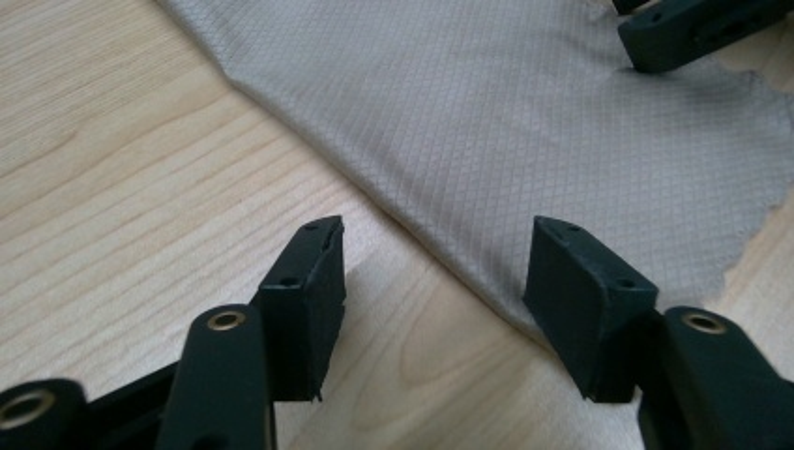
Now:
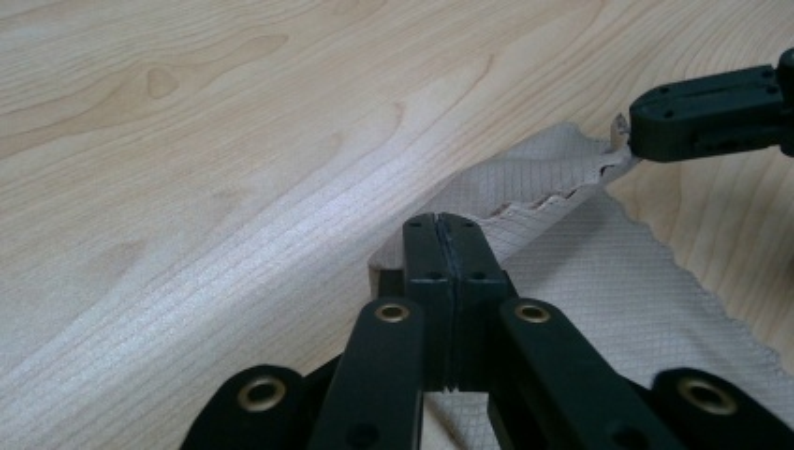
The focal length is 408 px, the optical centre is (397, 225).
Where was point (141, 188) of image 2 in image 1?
out of view
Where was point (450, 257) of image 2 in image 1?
on the gripper
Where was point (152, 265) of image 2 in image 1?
out of view
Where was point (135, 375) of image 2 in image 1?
out of view
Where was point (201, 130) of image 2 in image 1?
out of view
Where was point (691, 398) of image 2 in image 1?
on the gripper
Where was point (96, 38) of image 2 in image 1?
out of view
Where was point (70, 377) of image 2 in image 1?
out of view
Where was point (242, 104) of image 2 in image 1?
out of view
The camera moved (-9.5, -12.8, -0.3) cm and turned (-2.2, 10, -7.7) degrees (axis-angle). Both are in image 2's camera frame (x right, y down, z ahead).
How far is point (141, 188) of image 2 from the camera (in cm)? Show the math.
In image 1: out of view, so can't triangulate
Depth ≈ 14.2 cm
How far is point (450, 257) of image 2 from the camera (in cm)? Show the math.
In image 1: it moves with the camera, so can't triangulate
Depth ≈ 8.7 cm
